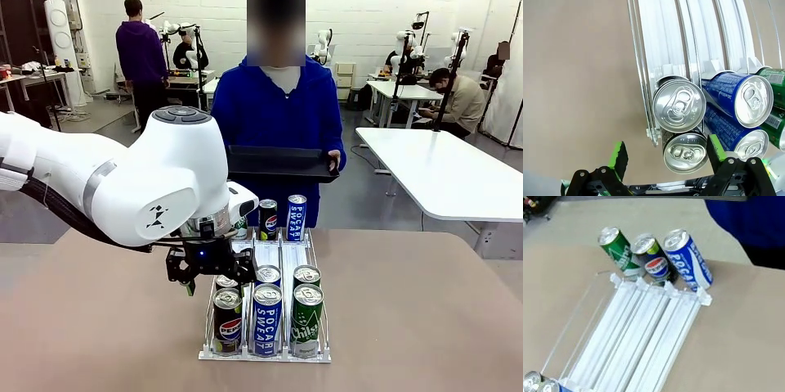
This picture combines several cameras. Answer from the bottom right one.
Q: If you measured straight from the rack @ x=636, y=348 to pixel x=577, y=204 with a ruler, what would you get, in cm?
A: Approx. 237.2 centimeters
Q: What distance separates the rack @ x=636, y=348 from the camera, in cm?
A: Approx. 70.7 centimeters
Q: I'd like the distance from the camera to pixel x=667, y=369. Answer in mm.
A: Approx. 649 millimeters
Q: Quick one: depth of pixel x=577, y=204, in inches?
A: Approx. 112.4 inches
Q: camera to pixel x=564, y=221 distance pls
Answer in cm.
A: Approx. 278.6 centimeters
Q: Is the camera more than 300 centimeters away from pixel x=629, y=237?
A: No
